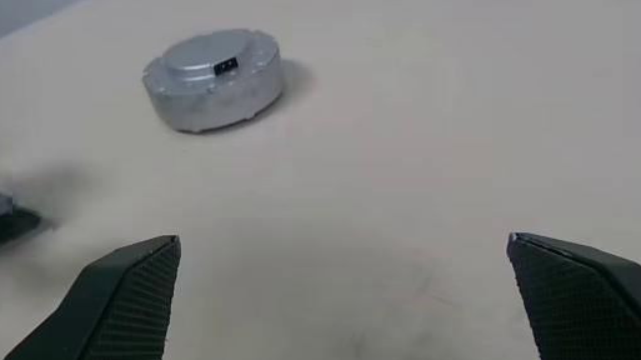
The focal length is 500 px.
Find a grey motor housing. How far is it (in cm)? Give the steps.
Location: (219, 78)
Edges: (150, 96), (280, 63)
Span in the image = sqrt((280 - 150)^2 + (96 - 63)^2) = 134 px
True span: about 8.4 cm
Distance = focal length * true span / span in the image = 500 * 8.4 / 134 = 31.3 cm
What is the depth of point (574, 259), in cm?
8.1
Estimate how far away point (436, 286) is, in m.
0.187
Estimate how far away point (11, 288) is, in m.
0.248
